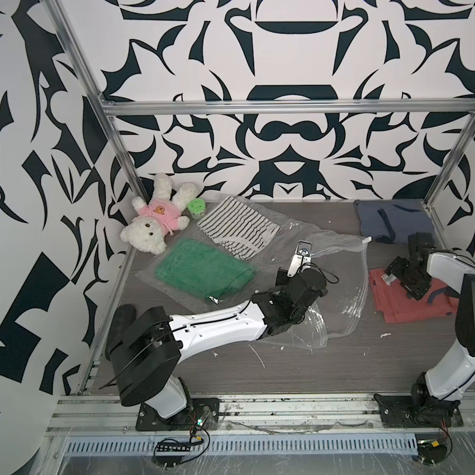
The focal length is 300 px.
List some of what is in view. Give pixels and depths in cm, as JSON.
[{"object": "striped white black garment", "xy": [246, 232], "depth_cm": 111.5}]
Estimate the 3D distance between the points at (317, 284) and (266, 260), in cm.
43.3
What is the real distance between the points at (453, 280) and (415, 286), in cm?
28.0
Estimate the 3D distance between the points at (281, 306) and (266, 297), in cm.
3.6
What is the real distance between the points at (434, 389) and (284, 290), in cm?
38.6
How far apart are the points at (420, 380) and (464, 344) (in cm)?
23.3
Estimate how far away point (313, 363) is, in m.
0.840
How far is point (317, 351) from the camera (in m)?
0.854
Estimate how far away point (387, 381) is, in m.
0.820
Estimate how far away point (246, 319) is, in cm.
54.1
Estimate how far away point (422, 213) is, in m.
1.195
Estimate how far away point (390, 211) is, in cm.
115.1
